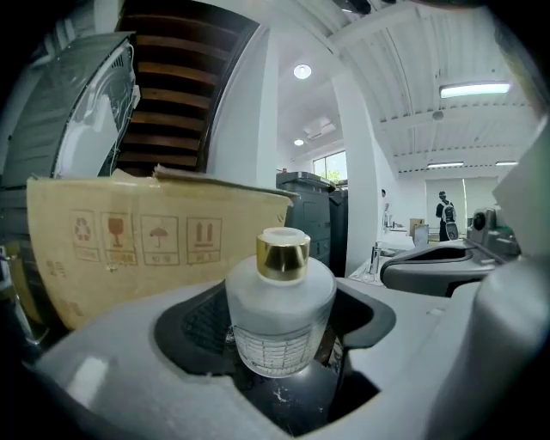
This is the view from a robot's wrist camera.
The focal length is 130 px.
how far is pixel [289, 127] from pixel [335, 126] in real life Answer: 6.5 feet
closer to camera: pixel [225, 269] or pixel [335, 126]? Answer: pixel [225, 269]
Does pixel [176, 221] lie beyond 0.67 feet of the camera? Answer: no
Are the camera and pixel [325, 137] separated by more than 8 feet? Answer: yes
Pixel [289, 127] and pixel [176, 174]: which one is nearer to the camera? Answer: pixel [176, 174]
Give an estimate of the distance between pixel [176, 221] and pixel [337, 124]. Answer: 20.5 feet
Tell me how far into the scene pixel [337, 124] sits, measured from the camera. Answer: 14.3 feet
